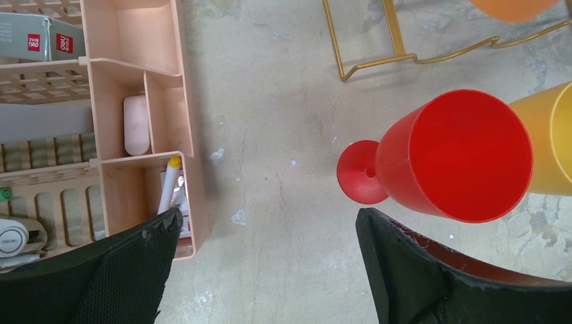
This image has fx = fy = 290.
1. How far in the gripper's pointing direction does the yellow cup @ column 543, row 109 lie beyond the fingertips?
[1] 74 millimeters [2] 36 millimeters
1
2. Tell me the sideways distance I'd have to cover to line up with the yellow cup @ column 543, row 109.
[1] left: 176 millimeters [2] right: 176 millimeters
2
